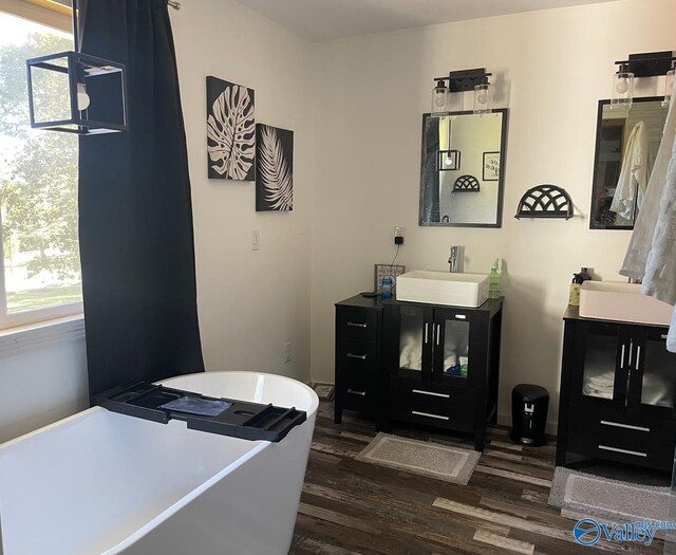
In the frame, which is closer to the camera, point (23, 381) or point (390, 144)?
point (23, 381)

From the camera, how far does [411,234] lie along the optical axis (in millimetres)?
3641

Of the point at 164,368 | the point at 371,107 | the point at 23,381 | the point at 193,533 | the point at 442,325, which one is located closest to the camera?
the point at 193,533

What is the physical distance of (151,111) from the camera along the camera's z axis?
7.77 ft

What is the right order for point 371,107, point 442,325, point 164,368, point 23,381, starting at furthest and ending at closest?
point 371,107 → point 442,325 → point 164,368 → point 23,381

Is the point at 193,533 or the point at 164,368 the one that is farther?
the point at 164,368

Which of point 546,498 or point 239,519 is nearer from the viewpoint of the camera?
point 239,519

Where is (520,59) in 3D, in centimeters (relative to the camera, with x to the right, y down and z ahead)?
(106, -126, 325)

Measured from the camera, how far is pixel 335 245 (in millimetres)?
3889

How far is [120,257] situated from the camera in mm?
2273

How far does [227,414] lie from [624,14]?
287 cm

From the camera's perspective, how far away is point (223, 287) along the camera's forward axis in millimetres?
3072

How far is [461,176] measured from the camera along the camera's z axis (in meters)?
3.45

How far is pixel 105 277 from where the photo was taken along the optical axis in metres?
2.22

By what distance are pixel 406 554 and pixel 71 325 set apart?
160cm

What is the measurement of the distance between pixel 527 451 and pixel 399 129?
2.08m

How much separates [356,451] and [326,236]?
4.94 feet

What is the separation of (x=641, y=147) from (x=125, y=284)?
8.80 ft

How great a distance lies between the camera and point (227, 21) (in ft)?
9.74

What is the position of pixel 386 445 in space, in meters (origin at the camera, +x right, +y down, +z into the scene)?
(0.27, 0.94, 3.14)

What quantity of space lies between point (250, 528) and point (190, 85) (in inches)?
79.9

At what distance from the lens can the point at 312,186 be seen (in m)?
3.90

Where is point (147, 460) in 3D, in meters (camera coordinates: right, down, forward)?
(-0.76, 0.73, 2.24)
